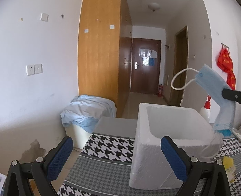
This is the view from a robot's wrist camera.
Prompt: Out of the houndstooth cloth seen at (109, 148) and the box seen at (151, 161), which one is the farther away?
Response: houndstooth cloth

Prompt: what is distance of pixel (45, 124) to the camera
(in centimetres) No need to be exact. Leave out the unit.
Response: 86

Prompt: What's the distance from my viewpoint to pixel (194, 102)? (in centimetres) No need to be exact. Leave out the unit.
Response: 148

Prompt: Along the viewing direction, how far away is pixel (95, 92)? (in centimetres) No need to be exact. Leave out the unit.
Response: 147

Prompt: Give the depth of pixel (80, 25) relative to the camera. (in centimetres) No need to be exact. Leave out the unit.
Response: 120

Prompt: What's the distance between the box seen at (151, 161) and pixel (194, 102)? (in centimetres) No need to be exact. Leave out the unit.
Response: 180

